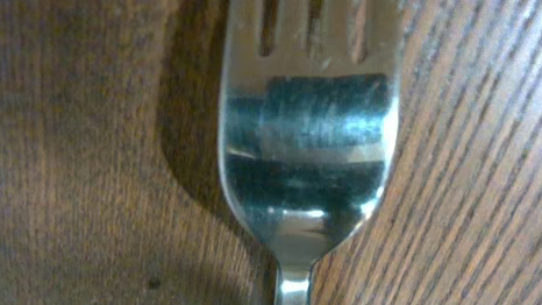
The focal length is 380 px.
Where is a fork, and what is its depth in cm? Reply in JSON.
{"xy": [309, 110], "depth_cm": 6.4}
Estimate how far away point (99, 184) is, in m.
0.079
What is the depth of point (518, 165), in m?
0.075
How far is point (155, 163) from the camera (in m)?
0.077
